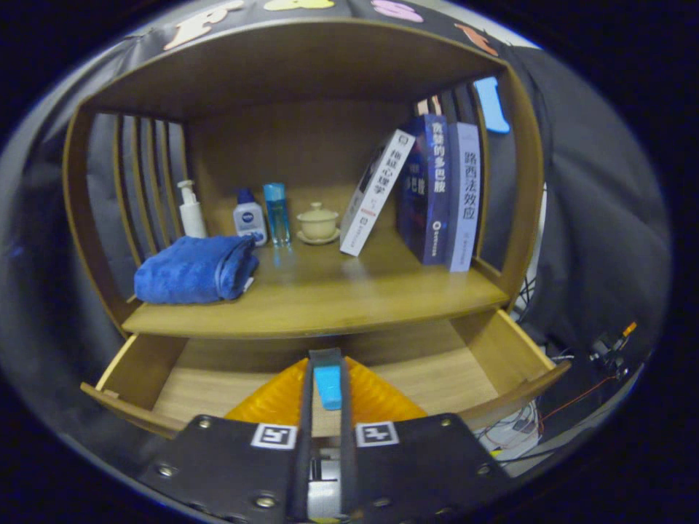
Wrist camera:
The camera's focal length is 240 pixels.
The z-distance from the camera to pixel x=359, y=291 is 29.3 cm.
Measured from the camera, the closer of the countertop at x=330, y=298 and pixel x=345, y=136 is the countertop at x=330, y=298.
By my estimate, the folded blue towel at x=196, y=269 is 25.1 cm from the camera.
Relative to the camera, the lidded cup at x=317, y=222 sits at a depth of 42.7 cm.
The distance of the lidded cup at x=317, y=222 from the folded blue towel at x=196, y=269 is about 23.8 cm.
